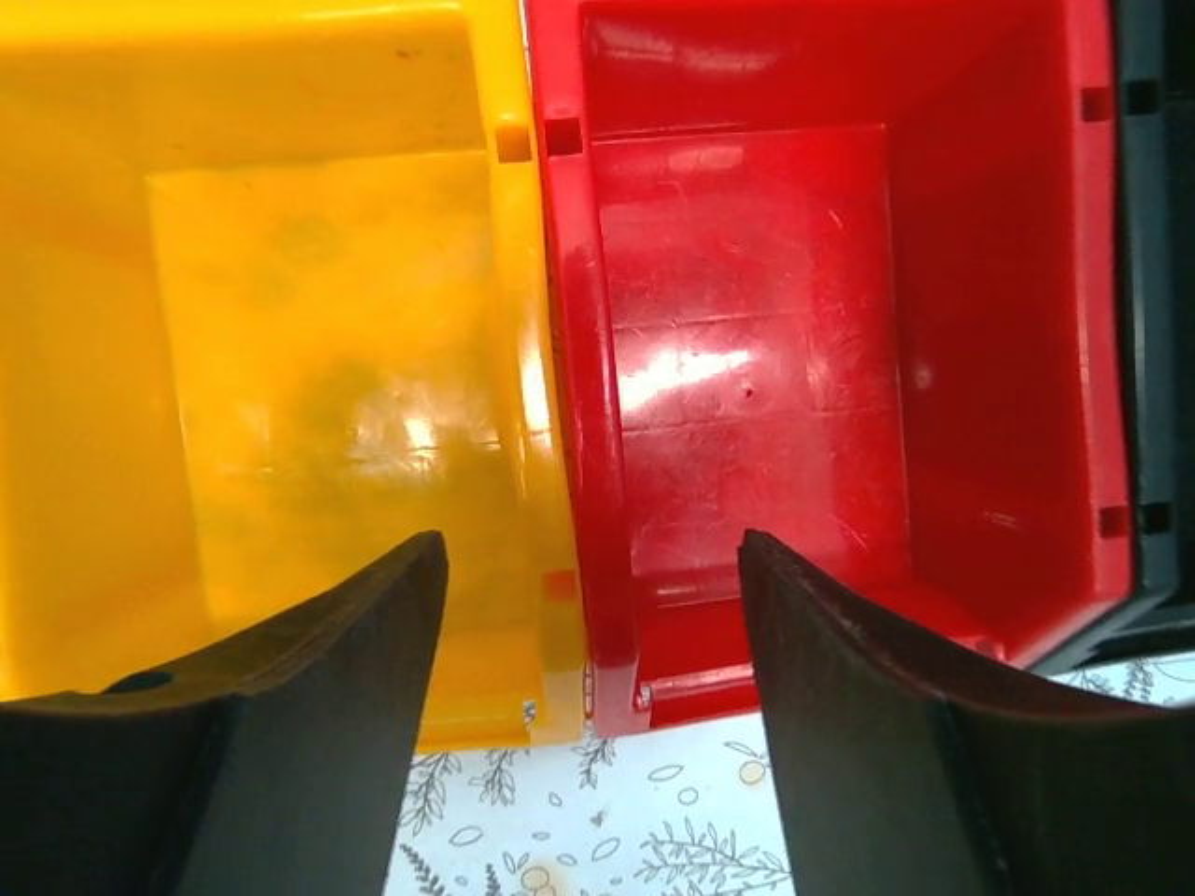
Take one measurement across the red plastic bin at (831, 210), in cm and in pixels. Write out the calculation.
Actual span ~ 11.9 cm
Edge pixels: (558, 367), (1113, 328)
Span in pixels = sqrt((1113 - 558)**2 + (367 - 328)**2) = 556 px
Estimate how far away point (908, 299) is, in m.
0.221
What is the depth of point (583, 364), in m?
0.145
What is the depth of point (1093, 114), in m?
0.152
